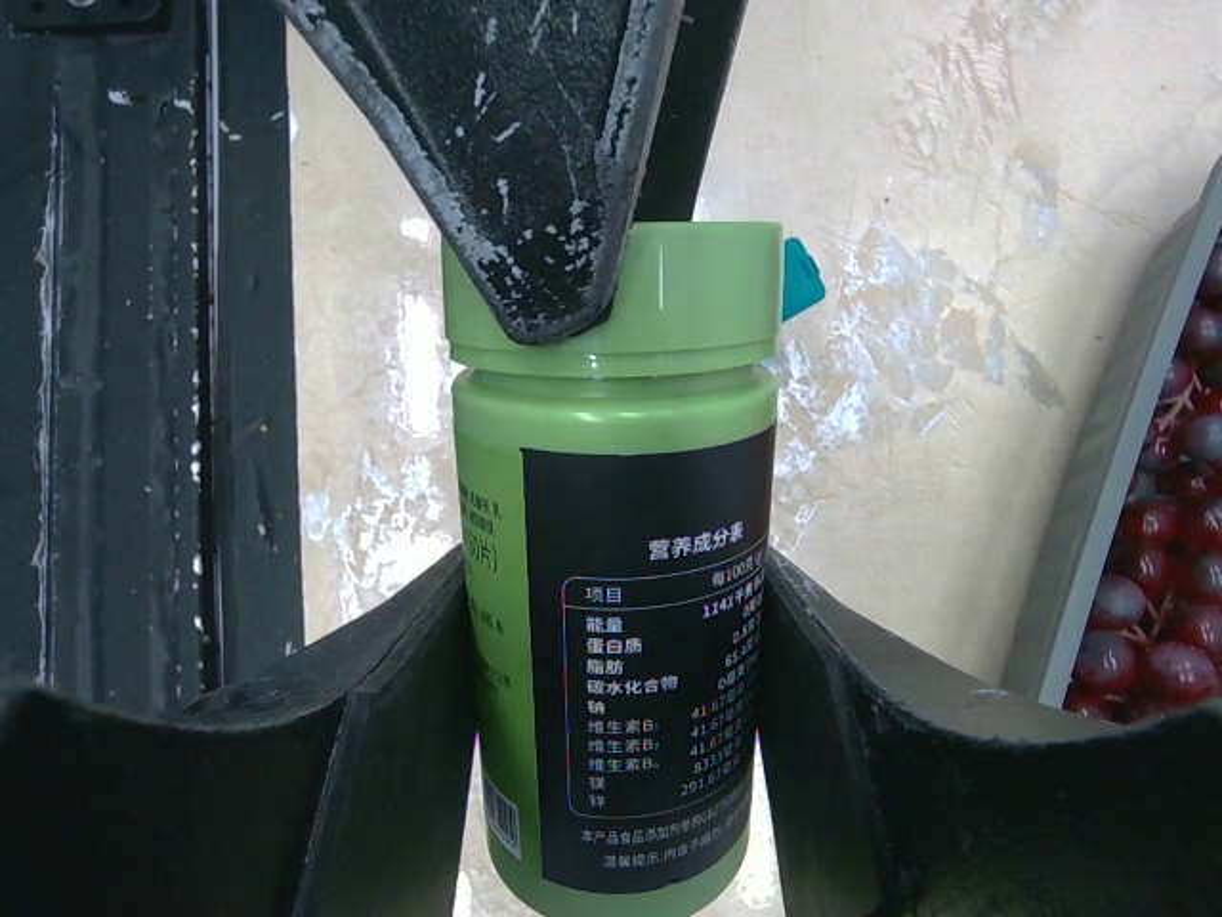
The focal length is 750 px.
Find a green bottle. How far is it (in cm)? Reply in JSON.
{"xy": [613, 447], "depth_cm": 9.5}
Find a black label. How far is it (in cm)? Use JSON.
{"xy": [646, 545], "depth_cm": 9.9}
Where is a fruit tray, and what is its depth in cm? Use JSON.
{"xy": [1117, 635], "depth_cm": 26.6}
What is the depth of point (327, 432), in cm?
32.3
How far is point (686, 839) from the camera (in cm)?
11.3
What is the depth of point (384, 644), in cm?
9.2
